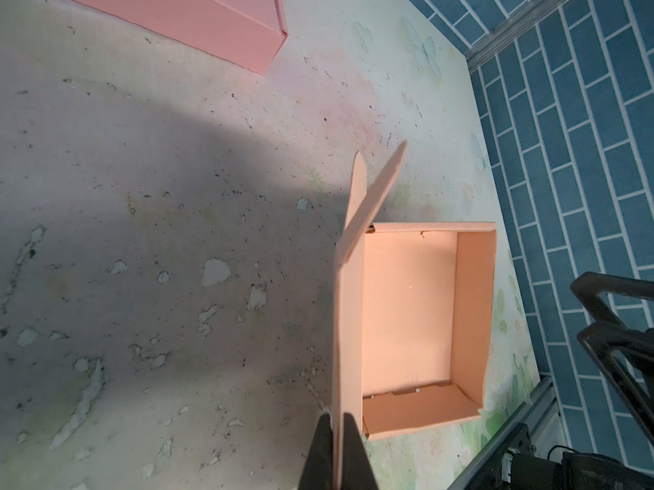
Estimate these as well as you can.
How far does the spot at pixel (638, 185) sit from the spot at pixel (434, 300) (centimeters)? ~54.4 cm
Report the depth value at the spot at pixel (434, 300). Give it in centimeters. ~25.6 cm
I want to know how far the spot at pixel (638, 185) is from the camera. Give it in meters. ~0.495 m
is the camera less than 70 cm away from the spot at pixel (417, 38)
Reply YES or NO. YES
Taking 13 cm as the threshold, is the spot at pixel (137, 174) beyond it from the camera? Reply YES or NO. YES
